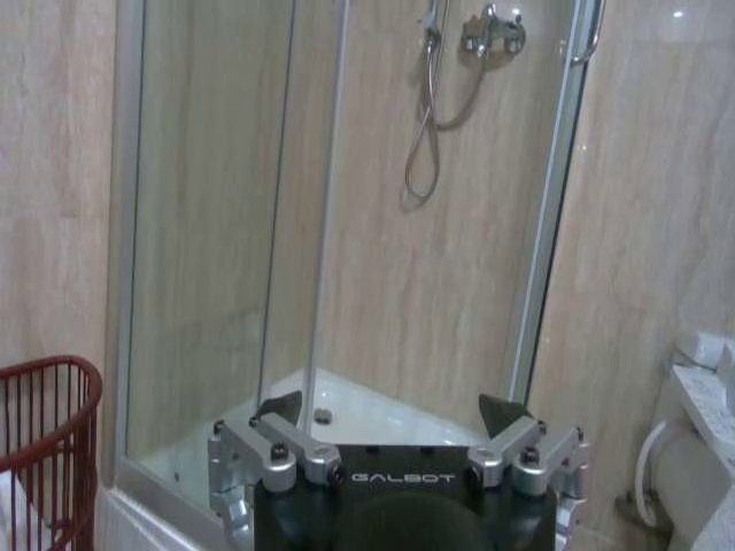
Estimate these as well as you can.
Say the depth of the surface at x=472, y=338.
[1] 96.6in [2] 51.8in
2
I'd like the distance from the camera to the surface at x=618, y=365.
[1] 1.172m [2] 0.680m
1
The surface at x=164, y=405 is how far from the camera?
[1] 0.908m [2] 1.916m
1
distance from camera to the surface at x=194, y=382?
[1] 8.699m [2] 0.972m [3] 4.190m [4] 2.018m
2
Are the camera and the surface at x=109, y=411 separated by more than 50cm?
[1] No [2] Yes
2
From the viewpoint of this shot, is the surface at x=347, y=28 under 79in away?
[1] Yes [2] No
1
